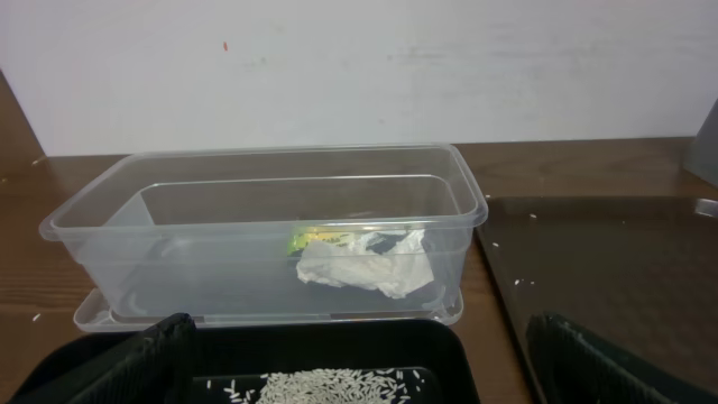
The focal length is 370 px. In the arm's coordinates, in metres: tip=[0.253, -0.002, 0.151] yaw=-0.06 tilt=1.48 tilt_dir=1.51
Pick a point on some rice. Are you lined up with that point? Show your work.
Rice: pixel (325, 386)
Spot straight below the gripper: below the picture
Error right in the picture ≈ -0.026 m
Error up in the picture ≈ 0.085 m
Picture right, in the arm's axes = (cos(yaw), sin(yaw)) = (cos(-0.06), sin(-0.06)) = (0.998, -0.060)
Picture up, in the arm's axes = (-sin(yaw), cos(yaw)) = (0.060, 0.998)
Move = error right · picture right + error up · picture up = -0.026 · (0.998, -0.060) + 0.085 · (0.060, 0.998) = (-0.021, 0.086) m
Goal = tip + move = (0.253, -0.002) + (-0.021, 0.086) = (0.232, 0.084) m
Distance to move = √((-0.021)² + 0.086²) = 0.089 m
Lined up (within 0.02 m)? 0.089 ≥ 0.02, so no
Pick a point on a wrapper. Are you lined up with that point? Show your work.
Wrapper: pixel (318, 244)
Spot straight below the gripper: below the picture
Error right in the picture ≈ -0.031 m
Error up in the picture ≈ 0.139 m
Picture right, in the arm's axes = (cos(yaw), sin(yaw)) = (cos(-0.06), sin(-0.06)) = (0.998, -0.060)
Picture up, in the arm's axes = (-sin(yaw), cos(yaw)) = (0.060, 0.998)
Move = error right · picture right + error up · picture up = -0.031 · (0.998, -0.060) + 0.139 · (0.060, 0.998) = (-0.023, 0.141) m
Goal = tip + move = (0.253, -0.002) + (-0.023, 0.141) = (0.230, 0.139) m
Distance to move = √((-0.023)² + 0.141²) = 0.143 m
Lined up (within 0.02 m)? 0.143 ≥ 0.02, so no
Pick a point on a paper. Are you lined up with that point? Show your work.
Paper: pixel (367, 266)
Spot straight below the gripper: below the picture
Error right in the picture ≈ 0.003 m
Error up in the picture ≈ 0.145 m
Picture right, in the arm's axes = (cos(yaw), sin(yaw)) = (cos(-0.06), sin(-0.06)) = (0.998, -0.060)
Picture up, in the arm's axes = (-sin(yaw), cos(yaw)) = (0.060, 0.998)
Move = error right · picture right + error up · picture up = 0.003 · (0.998, -0.060) + 0.145 · (0.060, 0.998) = (0.012, 0.145) m
Goal = tip + move = (0.253, -0.002) + (0.012, 0.145) = (0.265, 0.143) m
Distance to move = √(0.012² + 0.145²) = 0.145 m
Lined up (within 0.02 m)? 0.145 ≥ 0.02, so no
